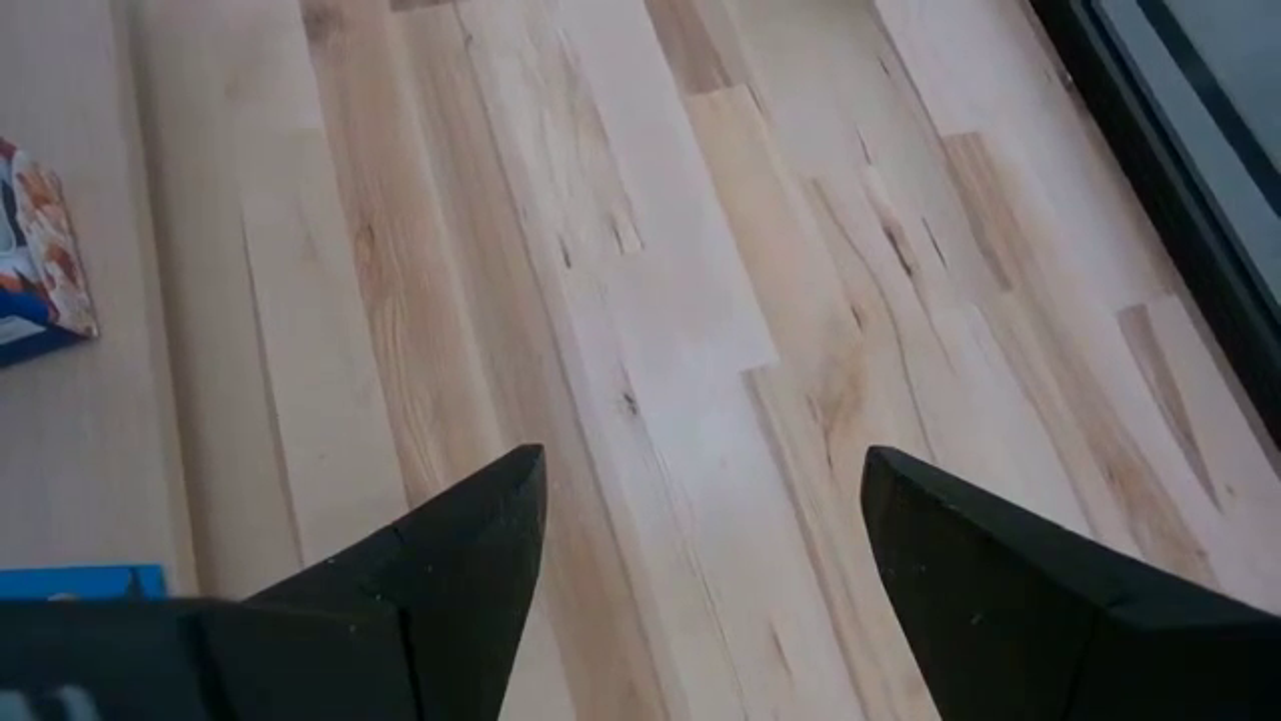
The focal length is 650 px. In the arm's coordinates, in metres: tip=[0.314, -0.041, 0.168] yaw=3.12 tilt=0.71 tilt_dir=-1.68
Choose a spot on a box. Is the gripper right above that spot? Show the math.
Box: at (47, 309)
Spot straight below the gripper: (641, 552)
Error right in the picture ≈ -0.202 m
Error up in the picture ≈ 0.068 m
Picture right, in the arm's axes = (cos(yaw), sin(yaw)) = (cos(3.12), sin(3.12)) = (-1.000, 0.022)
Picture up, in the arm's axes = (-sin(yaw), cos(yaw)) = (-0.022, -1.000)
Move = error right · picture right + error up · picture up = -0.202 · (-1.000, 0.022) + 0.068 · (-0.022, -1.000) = (0.201, -0.072) m
New position = tip + move = (0.314, -0.041) + (0.201, -0.072) = (0.515, -0.113) m
Distance to move = √(0.201² + (-0.072)²) = 0.214 m
Lined up (within 0.02 m)? 0.214 ≥ 0.02, so no
